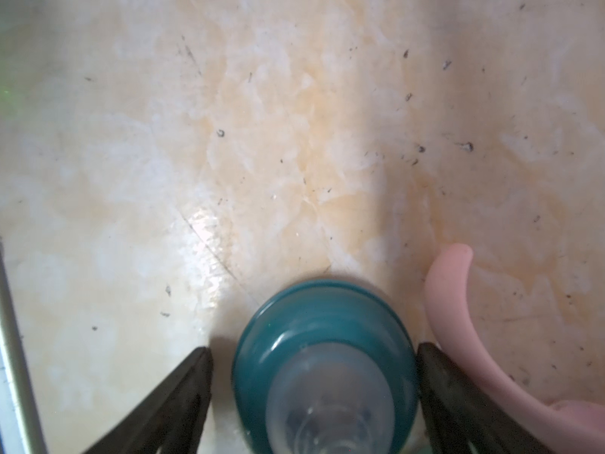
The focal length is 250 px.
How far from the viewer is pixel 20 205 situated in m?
0.101

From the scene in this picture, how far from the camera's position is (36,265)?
102 millimetres

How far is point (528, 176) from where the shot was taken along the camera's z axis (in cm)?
9.9

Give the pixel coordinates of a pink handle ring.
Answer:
(451,314)

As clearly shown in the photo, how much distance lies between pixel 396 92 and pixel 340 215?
0.050 m

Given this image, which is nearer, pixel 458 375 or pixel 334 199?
pixel 458 375

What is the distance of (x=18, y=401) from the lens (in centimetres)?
10.3

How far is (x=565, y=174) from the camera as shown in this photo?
99 millimetres

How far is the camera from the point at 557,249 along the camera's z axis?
10.0cm

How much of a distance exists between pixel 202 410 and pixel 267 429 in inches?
1.14

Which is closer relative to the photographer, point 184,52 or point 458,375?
point 458,375

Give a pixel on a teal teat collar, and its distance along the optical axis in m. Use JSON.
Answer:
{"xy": [321, 310], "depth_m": 0.082}

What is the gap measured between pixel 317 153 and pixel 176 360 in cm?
9.4

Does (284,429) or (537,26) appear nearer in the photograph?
(284,429)

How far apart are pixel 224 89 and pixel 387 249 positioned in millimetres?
86

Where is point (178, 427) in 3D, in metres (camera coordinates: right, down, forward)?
(-0.039, 0.058, 0.081)

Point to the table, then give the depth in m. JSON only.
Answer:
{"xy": [298, 137], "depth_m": 0.099}

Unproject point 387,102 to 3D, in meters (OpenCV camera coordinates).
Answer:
(0.034, -0.046, 0.099)

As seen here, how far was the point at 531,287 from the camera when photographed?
0.101 m

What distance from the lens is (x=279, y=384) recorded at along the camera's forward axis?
3.06 inches
